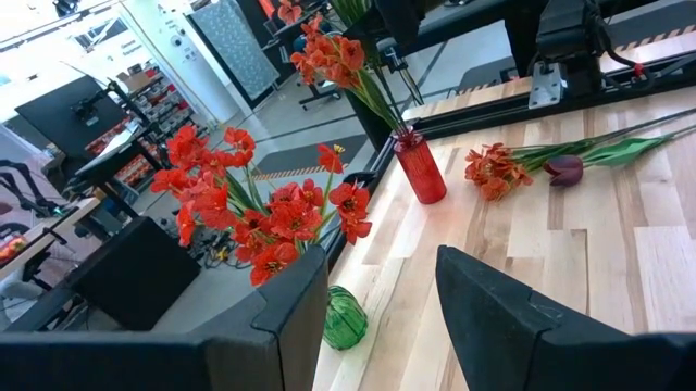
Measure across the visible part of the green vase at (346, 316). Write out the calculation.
Actual size ≈ 7.2 cm
Edge pixels: (343, 349), (350, 292)
Apparent size = √((350 - 343)² + (349 - 292)²) = 57 px
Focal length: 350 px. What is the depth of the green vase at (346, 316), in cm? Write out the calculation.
Depth = focal length × actual size / apparent size = 350 × 7.2 / 57 = 44.2 cm
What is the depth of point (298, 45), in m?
4.545
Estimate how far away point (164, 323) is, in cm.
235.5
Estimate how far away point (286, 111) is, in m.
5.148
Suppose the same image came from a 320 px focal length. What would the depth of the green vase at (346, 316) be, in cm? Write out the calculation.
Depth = focal length × actual size / apparent size = 320 × 7.2 / 57 = 40.4 cm
